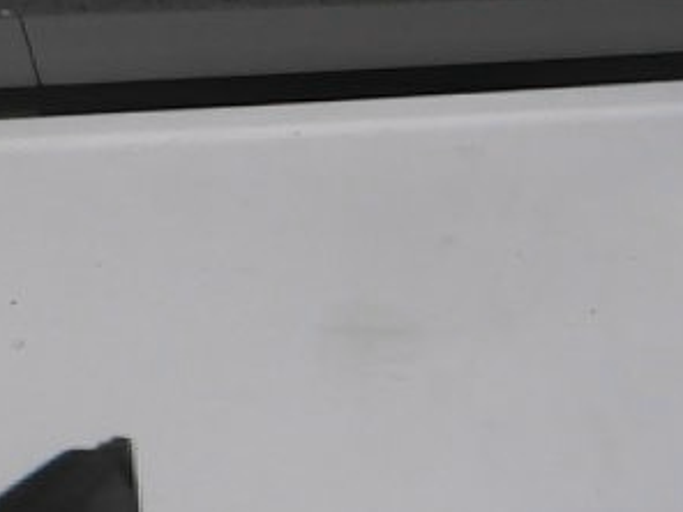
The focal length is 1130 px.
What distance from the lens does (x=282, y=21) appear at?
481 mm

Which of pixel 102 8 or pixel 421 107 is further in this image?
pixel 421 107

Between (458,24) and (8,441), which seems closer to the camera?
(8,441)

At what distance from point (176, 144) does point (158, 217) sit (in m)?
0.04

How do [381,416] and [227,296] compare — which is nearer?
[381,416]

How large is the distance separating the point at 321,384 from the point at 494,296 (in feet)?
0.25

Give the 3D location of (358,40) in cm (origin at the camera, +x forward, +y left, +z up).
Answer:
(49.2, -0.8, 9.3)

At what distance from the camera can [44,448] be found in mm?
402

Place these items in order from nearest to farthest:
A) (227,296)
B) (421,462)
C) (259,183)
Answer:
(421,462)
(227,296)
(259,183)

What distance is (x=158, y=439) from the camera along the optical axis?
1.322 ft

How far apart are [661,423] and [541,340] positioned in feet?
0.18

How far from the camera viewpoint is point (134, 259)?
452mm

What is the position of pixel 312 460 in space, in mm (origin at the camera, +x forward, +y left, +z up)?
(394, 10, -70)

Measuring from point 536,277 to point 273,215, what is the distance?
10.9 centimetres

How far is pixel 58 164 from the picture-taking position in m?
0.48

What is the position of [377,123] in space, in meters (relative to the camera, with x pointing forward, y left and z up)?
(0.496, -0.016, 0.058)

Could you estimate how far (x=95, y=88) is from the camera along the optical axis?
50.7 cm

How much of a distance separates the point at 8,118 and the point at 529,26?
0.23m

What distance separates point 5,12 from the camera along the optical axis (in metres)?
0.45

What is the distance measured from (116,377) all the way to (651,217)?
21.9 centimetres

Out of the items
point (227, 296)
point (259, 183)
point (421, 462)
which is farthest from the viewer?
point (259, 183)

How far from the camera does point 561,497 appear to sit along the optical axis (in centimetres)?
38.2

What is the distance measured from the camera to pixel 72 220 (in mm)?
465
